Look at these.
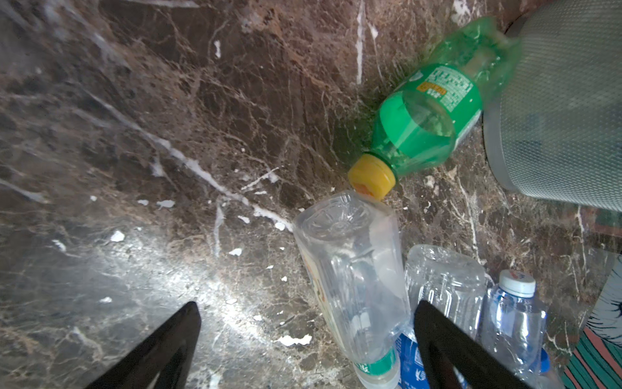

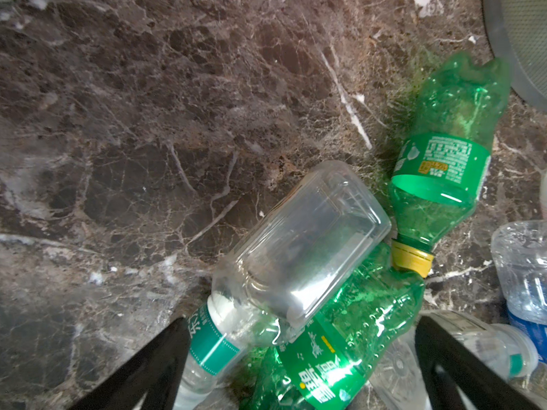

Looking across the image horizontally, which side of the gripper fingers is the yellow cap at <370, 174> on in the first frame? Right
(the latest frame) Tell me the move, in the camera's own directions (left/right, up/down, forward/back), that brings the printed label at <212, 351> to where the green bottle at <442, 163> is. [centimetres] Right by 14.7 cm, then up by 10.2 cm, then forward by 2.9 cm
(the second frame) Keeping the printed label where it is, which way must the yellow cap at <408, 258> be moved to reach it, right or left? Left
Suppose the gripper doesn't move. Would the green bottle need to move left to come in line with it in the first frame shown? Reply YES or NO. YES
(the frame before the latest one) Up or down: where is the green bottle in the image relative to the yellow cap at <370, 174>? Up
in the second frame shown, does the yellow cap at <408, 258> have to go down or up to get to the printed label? Down
